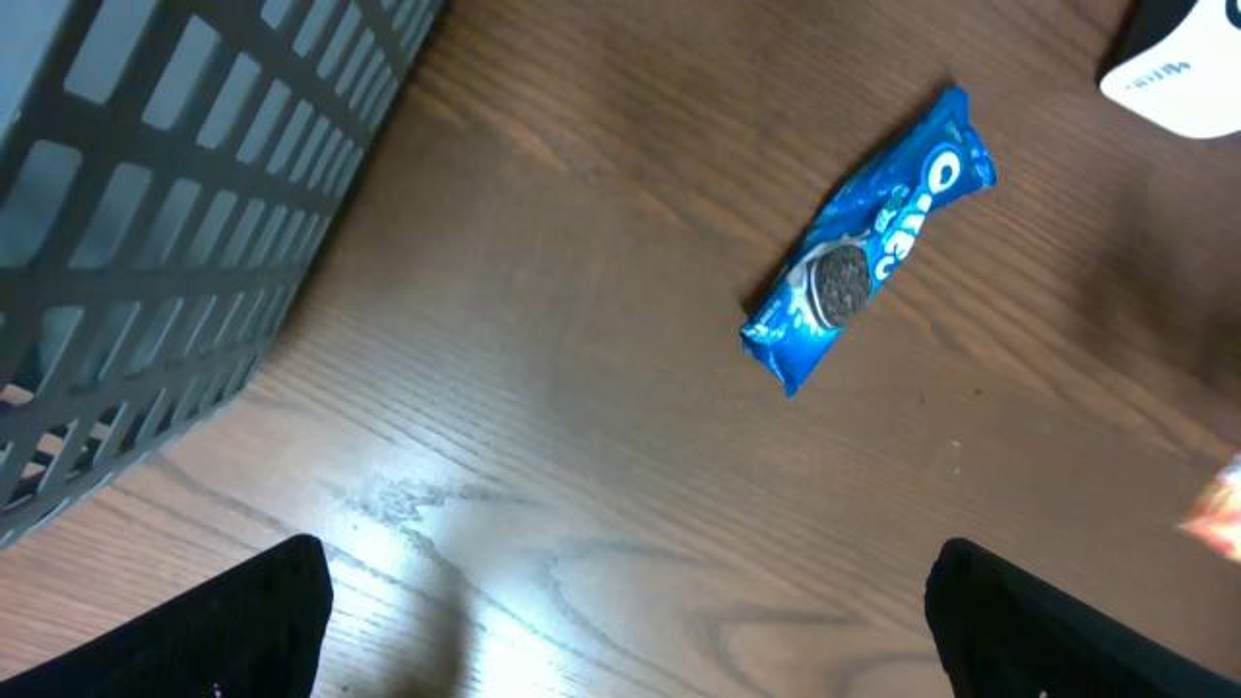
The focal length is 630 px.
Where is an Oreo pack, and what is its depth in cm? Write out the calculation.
Location: (933, 167)
Edges: (755, 355), (972, 128)
Size in pixels = √((972 - 755)² + (355 - 128)²) = 314 px
Actual size ≈ 17.8 cm
Distance from the camera = focal length × actual size / size in pixels = 630 × 17.8 / 314 = 35.7 cm
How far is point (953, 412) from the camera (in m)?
0.398
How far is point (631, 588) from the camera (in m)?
0.384
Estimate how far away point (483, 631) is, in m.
0.375
